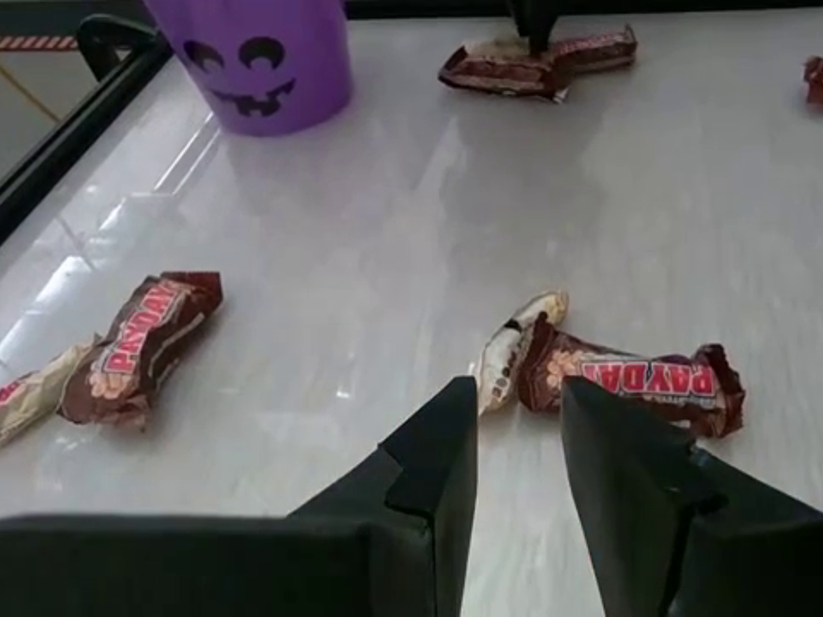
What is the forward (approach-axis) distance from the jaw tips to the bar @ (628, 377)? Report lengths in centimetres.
11.8 cm.
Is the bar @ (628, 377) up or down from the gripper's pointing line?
Down.
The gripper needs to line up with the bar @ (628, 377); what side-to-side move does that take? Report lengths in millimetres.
57 mm right.
